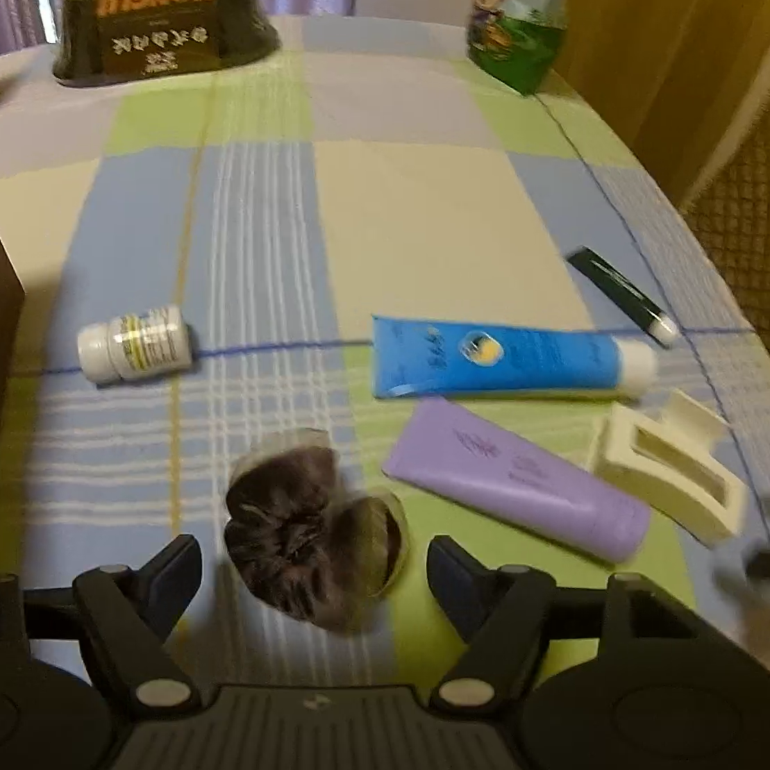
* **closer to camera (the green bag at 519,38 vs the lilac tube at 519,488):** lilac tube
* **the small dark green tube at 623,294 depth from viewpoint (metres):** 0.264
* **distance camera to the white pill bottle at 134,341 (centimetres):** 20.3
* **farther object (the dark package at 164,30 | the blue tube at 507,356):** dark package
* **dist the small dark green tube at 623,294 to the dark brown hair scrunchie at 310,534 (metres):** 0.247
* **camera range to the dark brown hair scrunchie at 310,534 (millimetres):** 139
